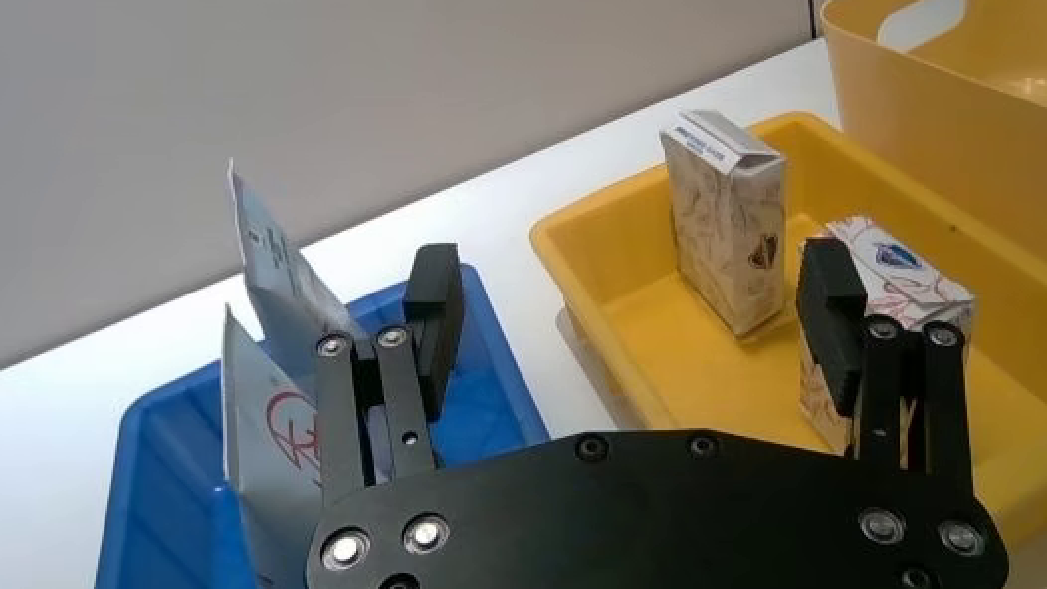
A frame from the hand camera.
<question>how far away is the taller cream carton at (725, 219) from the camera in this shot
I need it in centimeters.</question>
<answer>38.6 centimeters.</answer>
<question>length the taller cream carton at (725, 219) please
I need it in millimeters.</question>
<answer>117 millimeters.</answer>
